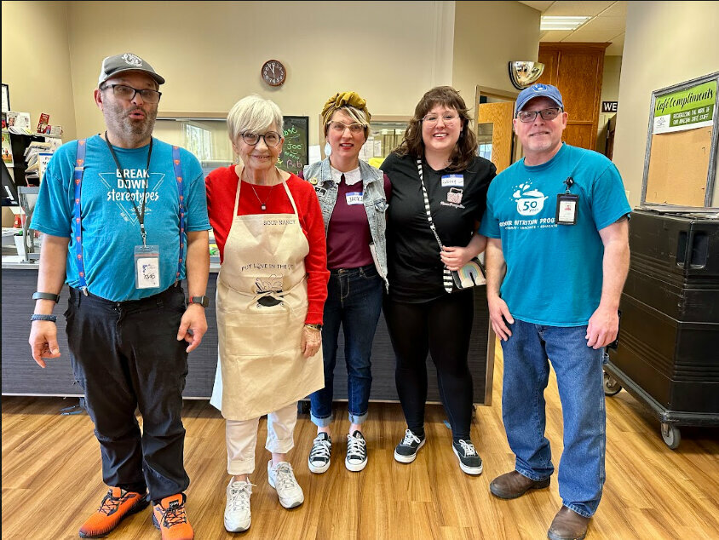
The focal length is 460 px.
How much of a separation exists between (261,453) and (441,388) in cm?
89

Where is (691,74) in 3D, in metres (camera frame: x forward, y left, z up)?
(2.84, -2.03, 1.19)

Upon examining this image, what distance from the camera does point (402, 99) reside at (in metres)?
4.75

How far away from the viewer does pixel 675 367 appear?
214cm

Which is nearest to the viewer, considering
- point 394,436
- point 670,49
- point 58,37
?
point 394,436

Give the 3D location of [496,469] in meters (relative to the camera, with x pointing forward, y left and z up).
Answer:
(2.06, -0.61, -0.88)

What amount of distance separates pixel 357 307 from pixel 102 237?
97 centimetres

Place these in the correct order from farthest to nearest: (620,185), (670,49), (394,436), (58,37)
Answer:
(58,37)
(670,49)
(394,436)
(620,185)

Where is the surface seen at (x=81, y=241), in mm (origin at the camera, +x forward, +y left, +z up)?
(1397, 837, 86)

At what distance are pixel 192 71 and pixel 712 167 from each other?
447 cm

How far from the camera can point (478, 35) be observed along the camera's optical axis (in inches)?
182

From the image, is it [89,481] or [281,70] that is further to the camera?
[281,70]

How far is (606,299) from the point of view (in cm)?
150

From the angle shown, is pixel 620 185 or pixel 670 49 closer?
pixel 620 185

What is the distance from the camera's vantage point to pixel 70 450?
216 centimetres

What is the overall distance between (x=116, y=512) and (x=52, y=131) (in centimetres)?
276

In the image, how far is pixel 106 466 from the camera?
1.65 meters

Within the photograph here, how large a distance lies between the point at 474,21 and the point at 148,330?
14.6ft

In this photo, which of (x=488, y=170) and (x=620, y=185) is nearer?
(x=620, y=185)

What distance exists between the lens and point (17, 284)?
236 centimetres

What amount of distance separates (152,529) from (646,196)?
3.56 m

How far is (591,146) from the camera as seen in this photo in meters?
6.17

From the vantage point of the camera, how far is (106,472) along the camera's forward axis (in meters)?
1.65
